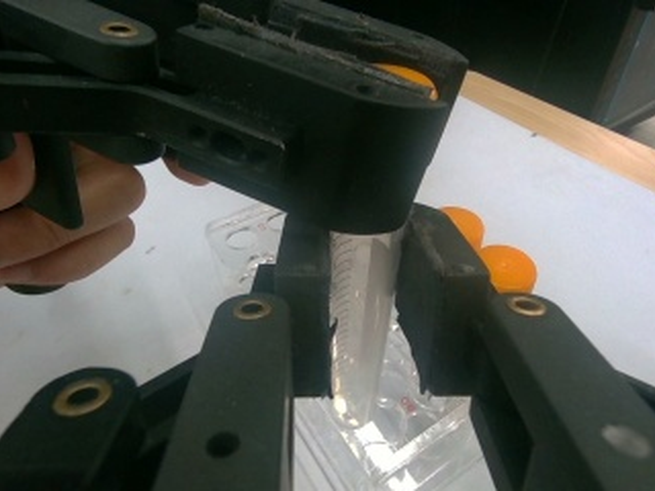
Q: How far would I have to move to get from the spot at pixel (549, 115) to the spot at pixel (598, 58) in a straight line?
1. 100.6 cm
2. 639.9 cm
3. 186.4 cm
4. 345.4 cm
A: 1. 100.6 cm
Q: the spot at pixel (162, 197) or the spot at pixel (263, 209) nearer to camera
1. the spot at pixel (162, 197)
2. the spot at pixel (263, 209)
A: 2. the spot at pixel (263, 209)
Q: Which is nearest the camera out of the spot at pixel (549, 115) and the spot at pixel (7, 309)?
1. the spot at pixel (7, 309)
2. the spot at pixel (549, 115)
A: 1. the spot at pixel (7, 309)
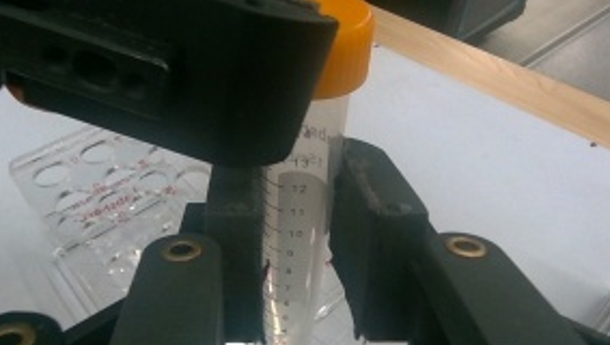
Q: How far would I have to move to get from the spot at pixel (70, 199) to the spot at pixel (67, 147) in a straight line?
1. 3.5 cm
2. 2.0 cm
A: 1. 3.5 cm
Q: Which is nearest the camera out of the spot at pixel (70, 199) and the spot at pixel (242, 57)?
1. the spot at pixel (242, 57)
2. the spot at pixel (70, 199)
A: 1. the spot at pixel (242, 57)
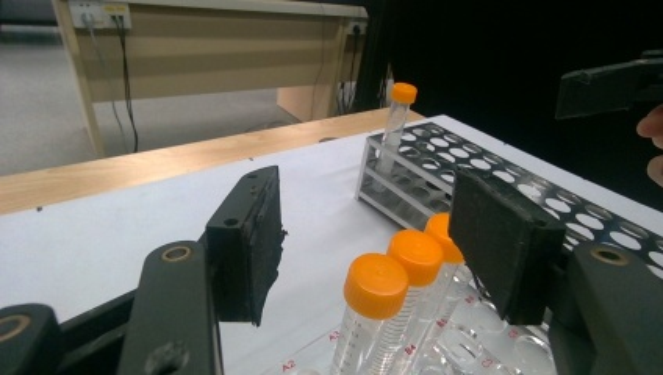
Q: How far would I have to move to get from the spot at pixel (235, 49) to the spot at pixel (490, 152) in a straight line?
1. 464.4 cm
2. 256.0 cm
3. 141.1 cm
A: 3. 141.1 cm
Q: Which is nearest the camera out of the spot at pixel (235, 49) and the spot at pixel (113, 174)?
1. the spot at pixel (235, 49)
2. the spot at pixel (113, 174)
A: 2. the spot at pixel (113, 174)
